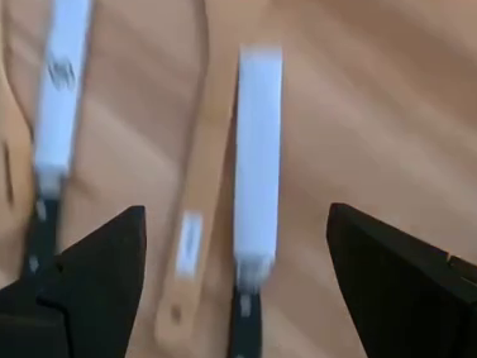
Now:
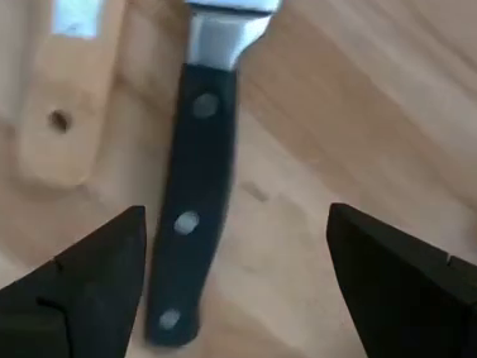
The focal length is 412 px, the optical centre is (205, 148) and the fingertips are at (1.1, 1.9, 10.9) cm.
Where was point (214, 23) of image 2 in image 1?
[246, 261]
